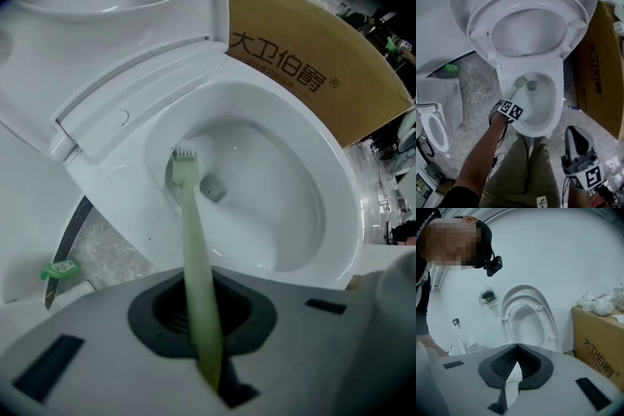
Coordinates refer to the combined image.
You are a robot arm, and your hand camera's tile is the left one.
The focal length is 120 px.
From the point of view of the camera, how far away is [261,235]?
30.3 centimetres

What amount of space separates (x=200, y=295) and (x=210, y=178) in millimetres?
373

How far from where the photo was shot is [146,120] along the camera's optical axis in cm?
12.1

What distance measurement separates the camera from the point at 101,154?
0.334ft

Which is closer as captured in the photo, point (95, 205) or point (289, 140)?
point (95, 205)

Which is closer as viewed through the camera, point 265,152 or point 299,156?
point 299,156

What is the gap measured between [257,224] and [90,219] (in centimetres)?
76.0

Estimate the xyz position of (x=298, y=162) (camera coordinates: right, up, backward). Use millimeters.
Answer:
(201, 98, -232)

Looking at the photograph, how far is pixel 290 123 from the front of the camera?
0.18 m

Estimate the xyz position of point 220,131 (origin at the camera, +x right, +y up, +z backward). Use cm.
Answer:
(3.4, 18.9, -27.4)

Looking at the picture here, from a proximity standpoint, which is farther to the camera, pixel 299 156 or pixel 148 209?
pixel 299 156

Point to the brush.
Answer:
(192, 235)

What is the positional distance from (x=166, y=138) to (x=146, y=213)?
0.12 meters

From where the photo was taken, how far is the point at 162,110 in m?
0.13

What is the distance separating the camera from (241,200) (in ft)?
1.19

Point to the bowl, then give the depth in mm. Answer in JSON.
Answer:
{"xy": [293, 219], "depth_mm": 288}

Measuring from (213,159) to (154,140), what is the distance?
0.705ft

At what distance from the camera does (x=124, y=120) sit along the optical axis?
0.10m

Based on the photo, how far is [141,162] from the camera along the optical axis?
0.377ft
